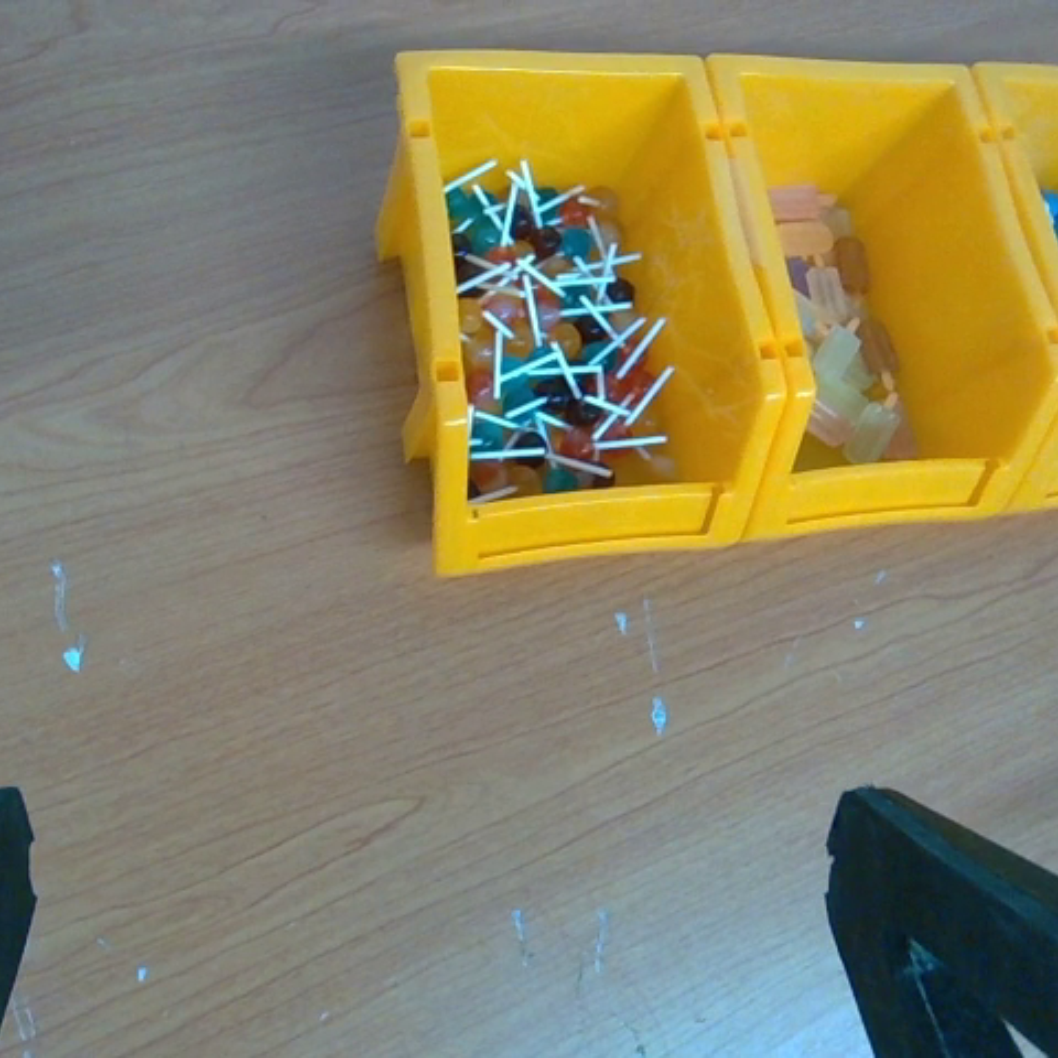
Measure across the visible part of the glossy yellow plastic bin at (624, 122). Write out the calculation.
True size ≈ 18.2 cm
Edge pixels: (553, 53), (607, 553)
Apparent size = √((607 - 553)² + (553 - 53)²) = 503 px
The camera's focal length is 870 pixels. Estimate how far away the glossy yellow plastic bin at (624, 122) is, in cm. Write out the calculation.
Distance from the camera = focal length · true size / apparent size = 870 · 18.2 / 503 = 31.5 cm
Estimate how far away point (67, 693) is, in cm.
29.9
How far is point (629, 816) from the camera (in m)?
0.323
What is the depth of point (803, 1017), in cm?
31.6
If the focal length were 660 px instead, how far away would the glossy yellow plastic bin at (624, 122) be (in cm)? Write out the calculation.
Distance from the camera = focal length · true size / apparent size = 660 · 18.2 / 503 = 23.9 cm
